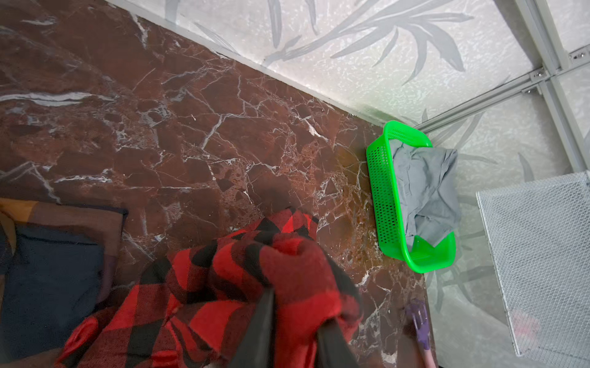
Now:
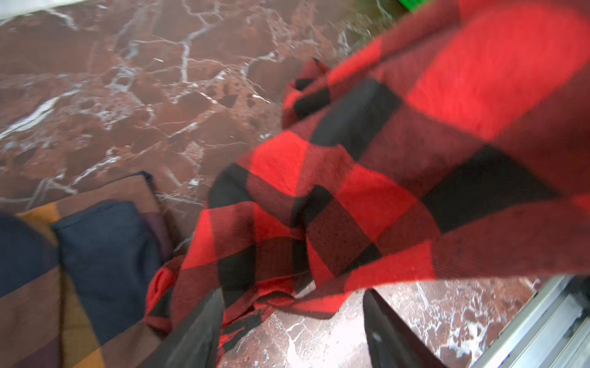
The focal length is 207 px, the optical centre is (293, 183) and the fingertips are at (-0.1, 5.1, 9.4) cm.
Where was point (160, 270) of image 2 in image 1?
[90, 319]
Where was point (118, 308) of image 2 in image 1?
[30, 332]
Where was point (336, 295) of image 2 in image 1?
out of view
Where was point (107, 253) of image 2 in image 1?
[53, 282]
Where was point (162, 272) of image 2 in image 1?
[90, 324]
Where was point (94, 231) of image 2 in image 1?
[54, 257]
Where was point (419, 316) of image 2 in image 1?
out of view
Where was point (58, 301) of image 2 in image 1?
out of view
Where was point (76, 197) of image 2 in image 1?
[55, 210]
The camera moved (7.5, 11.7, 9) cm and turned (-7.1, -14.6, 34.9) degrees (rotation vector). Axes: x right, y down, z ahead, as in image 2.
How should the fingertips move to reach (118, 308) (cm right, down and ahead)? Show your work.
Match in image 1: (30, 332)
Lens distortion: small
With the camera's turn undone = (30, 332) rotated by (7.1, 14.6, -34.9) degrees = (233, 352)
Parallax in x = 233 - 118 = 115 px
Pixels from centre = 233 - 293 = -60 px
Depth = (focal length * move right - pixels from centre * move ahead) / parallax = (207 * 7.5 - (-60) * 9) / 115 = (1552.5 - (-540)) / 115 = 2092.5 / 115 = 18.2 cm
Right of the camera: about -15.5 cm
Down from the camera: about 10.3 cm
Offset = (right, down, depth) - fingertips = (-15.5, 10.3, 18.2) - (-0.1, 5.1, 9.4) = (-15.4, 5.2, 8.8) cm
Between the fingers? no
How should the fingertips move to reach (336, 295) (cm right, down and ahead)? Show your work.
Match in image 1: out of view, so can't triangulate
Estimated depth: about 11.4 cm
Right of the camera: about 2.3 cm
Down from the camera: about 5.8 cm
Offset = (right, down, depth) - fingertips = (2.3, 5.8, 11.4) - (-0.1, 5.1, 9.4) = (2.4, 0.7, 2.0) cm
Between the fingers? maybe
